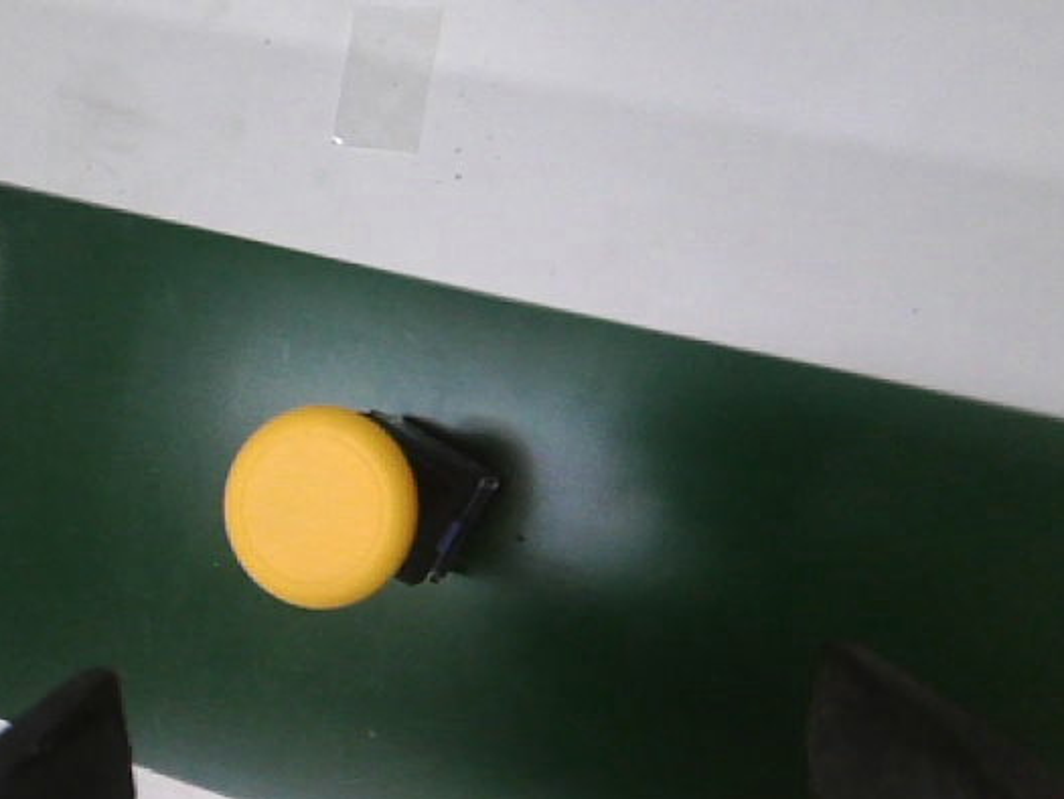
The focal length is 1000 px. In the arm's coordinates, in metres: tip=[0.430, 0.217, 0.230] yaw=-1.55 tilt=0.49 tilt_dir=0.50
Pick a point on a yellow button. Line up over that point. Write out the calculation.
Yellow button: pixel (321, 491)
Going straight down, the gripper lands at: (615, 627)
Gap right in the image ≈ -0.044 m
Gap up in the image ≈ 0.032 m
Image right, in the arm's axes = (cos(yaw), sin(yaw)) = (cos(-1.55), sin(-1.55)) = (0.021, -1.000)
Image up, in the arm's axes = (-sin(yaw), cos(yaw)) = (1.000, 0.021)
Move = gap right * image right + gap up * image up = -0.044 * (0.021, -1.000) + 0.032 * (1.000, 0.021) = (0.031, 0.045) m
New position = tip + move = (0.430, 0.217) + (0.031, 0.045) = (0.461, 0.262) m
Distance to move = sqrt(0.031^2 + 0.045^2) = 0.055 m
Lined up already (within 0.02 m)? 0.055 >= 0.02, so no
